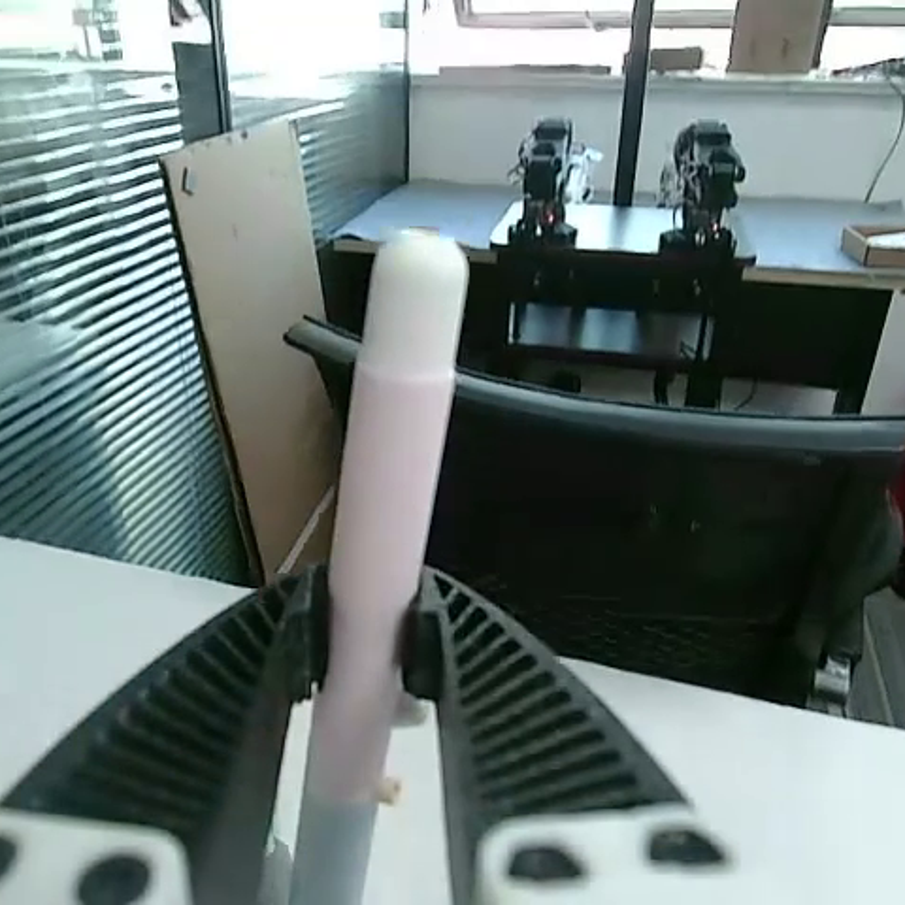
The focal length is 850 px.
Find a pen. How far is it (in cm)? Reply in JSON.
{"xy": [391, 417], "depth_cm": 12.0}
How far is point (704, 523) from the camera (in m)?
0.715
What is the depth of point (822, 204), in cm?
206.0
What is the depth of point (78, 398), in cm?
115.4
